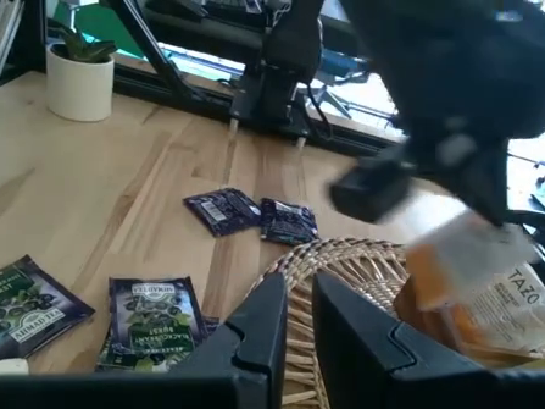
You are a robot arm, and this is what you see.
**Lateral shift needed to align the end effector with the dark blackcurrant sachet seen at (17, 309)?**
Roughly 17.8 cm left.

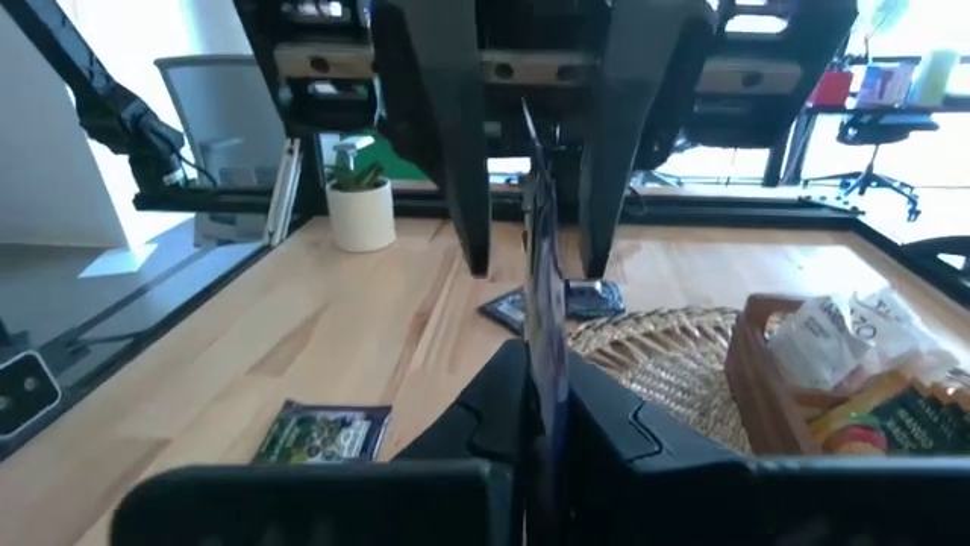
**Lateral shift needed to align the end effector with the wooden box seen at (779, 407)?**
Roughly 14.7 cm right.

